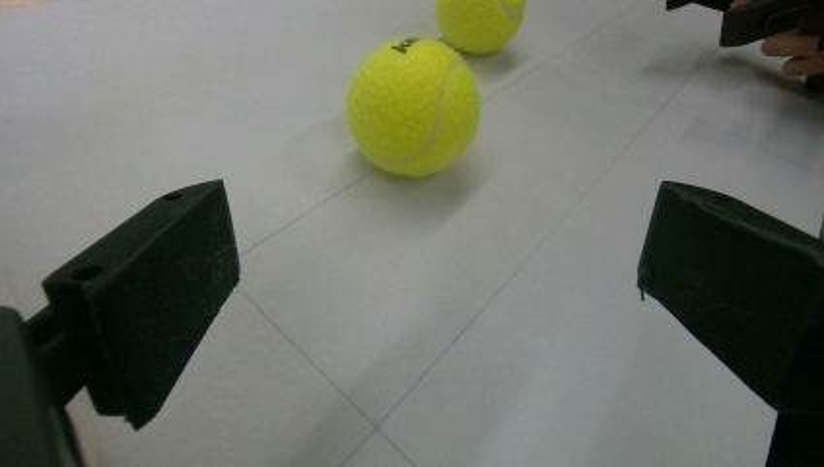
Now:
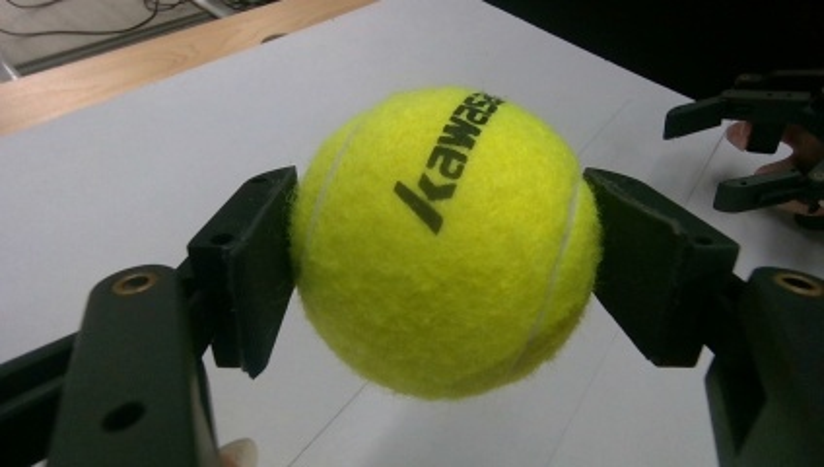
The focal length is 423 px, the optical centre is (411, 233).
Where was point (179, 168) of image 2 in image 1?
[202, 26]
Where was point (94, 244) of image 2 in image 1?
[123, 68]
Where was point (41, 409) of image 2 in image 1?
on the gripper
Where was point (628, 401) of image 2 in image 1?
[631, 200]
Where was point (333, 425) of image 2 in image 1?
[339, 193]
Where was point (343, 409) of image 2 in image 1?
[349, 184]
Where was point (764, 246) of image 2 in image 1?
[775, 106]
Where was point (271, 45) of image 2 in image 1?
out of view
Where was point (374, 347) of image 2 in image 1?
moved
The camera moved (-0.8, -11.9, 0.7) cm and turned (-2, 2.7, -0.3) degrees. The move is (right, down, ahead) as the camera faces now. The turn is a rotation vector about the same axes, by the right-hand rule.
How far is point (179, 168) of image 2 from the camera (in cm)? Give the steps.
In image 1: (202, 26)
Lens distortion: small
Corrected for the turn = (202, 26) rotated by (2, -2.7, 0.3) degrees = (174, 1)
Parallax in y = 1 − 168 = -167 px
Pixels from centre = 1 − 233 = -232 px
Depth = (focal length × move down − pixels from centre × move ahead) / parallax = (423 × (-11.9) − (-232) × 0.7) / (-167) = (-5033.7 − (-162.4)) / (-167) = -4871.3 / (-167) = 29.2 cm
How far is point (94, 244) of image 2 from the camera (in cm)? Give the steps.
In image 1: (123, 68)
Lens distortion: small
Corrected for the turn = (123, 68) rotated by (2, -2.7, 0.3) degrees = (89, 43)
Parallax in y = 43 − 244 = -201 px
Pixels from centre = 43 − 233 = -190 px
Depth = (focal length × move down − pixels from centre × move ahead) / parallax = (423 × (-11.9) − (-190) × 0.7) / (-201) = (-5033.7 − (-133)) / (-201) = -4900.7 / (-201) = 24.4 cm
